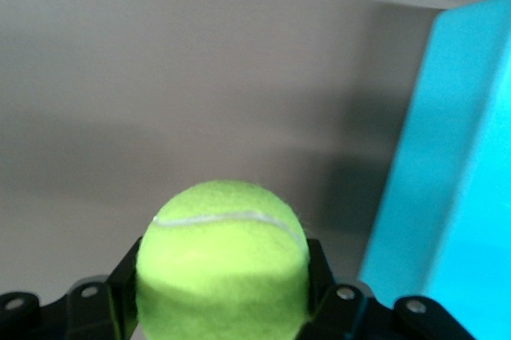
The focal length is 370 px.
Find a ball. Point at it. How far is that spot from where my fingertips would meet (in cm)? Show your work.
Where the fingertips would meet: at (231, 255), depth ≈ 16.4 cm
Ball: at (222, 257), depth ≈ 11.7 cm
Forward = object depth - fingertip depth = 11.7 - 16.4 = -4.7 cm
Right of the fingertips ≈ 0.0 cm
Down from the fingertips ≈ -1.6 cm
Total distance = √(forward² + right² + down²) = √((-4.7)² + 0.0² + (-1.6)²) = 5.0 cm
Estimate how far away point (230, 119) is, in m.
0.290
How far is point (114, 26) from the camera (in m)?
0.267
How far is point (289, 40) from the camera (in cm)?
27.8
